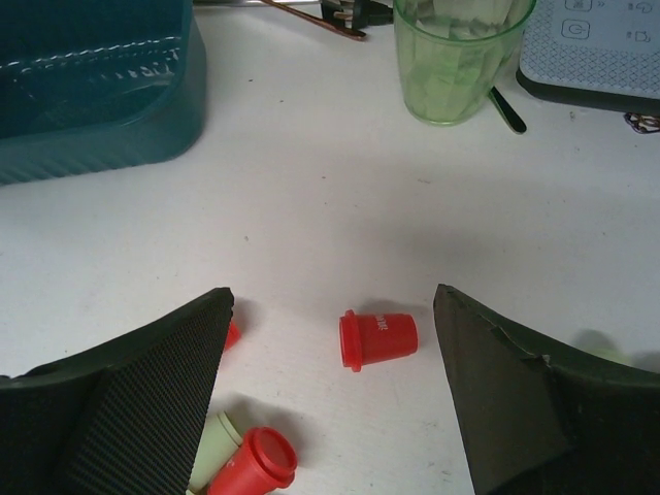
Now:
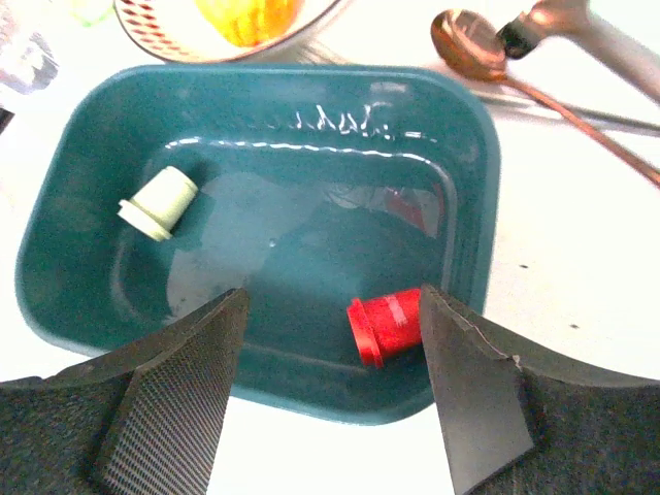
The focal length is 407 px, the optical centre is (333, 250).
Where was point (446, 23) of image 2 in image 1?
out of view
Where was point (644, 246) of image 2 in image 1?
[312, 53]
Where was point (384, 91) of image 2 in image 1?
out of view
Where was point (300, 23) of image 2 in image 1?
out of view
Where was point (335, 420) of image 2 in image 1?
[111, 127]
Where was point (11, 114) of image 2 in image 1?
out of view
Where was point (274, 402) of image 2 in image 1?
[73, 132]
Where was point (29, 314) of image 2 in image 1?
out of view
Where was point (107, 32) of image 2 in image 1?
out of view
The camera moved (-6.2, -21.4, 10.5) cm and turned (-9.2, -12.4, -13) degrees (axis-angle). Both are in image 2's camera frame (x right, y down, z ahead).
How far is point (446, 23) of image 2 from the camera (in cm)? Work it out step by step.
Same point in image 1: out of view, so can't triangulate
Depth: about 24.0 cm
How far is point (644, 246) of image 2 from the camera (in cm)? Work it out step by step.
Same point in image 1: (312, 53)
Lens distortion: small
Without the rotation = (312, 53) rotated by (9.2, 12.4, 13) degrees = (462, -31)
Shift in y = -31 - 246 = -277 px
Pixels from centre = -31 - 250 = -281 px
Depth = (focal length * move down - pixels from centre * move ahead) / shift = (407 * (-21.4) - (-281) * 10.5) / (-277) = (-8709.8 - (-2950.5)) / (-277) = -5759.3 / (-277) = 20.8 cm
